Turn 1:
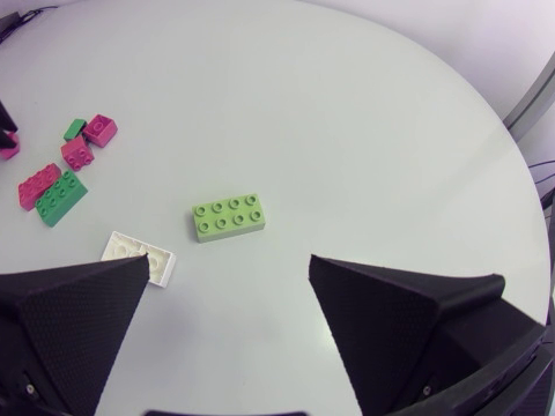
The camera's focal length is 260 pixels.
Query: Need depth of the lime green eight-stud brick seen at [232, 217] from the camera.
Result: about 235 millimeters
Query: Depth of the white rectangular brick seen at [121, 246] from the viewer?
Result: about 204 millimeters
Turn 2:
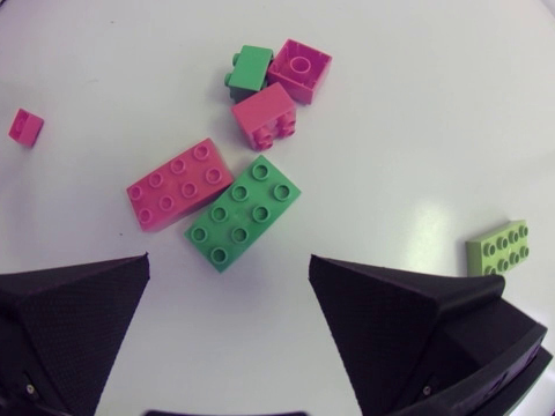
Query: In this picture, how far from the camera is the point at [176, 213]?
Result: about 142 millimeters
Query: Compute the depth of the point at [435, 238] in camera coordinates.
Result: about 157 millimeters
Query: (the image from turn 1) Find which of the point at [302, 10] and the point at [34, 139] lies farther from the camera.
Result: the point at [302, 10]
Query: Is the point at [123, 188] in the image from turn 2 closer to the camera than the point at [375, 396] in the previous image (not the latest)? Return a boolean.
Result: false
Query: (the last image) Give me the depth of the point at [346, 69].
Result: about 167 millimeters
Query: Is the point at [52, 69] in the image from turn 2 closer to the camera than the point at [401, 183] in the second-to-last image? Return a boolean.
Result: true
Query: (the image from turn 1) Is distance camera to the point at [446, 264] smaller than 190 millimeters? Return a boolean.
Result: false
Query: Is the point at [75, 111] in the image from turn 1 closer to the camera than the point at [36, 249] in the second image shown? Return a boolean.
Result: false
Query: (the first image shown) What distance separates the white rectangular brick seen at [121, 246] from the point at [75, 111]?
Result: about 243 millimeters
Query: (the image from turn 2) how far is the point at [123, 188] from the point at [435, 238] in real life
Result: about 221 millimeters
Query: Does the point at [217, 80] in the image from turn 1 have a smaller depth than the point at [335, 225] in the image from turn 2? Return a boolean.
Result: false
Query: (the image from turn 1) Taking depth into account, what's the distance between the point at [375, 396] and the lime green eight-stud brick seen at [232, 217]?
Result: about 192 millimeters
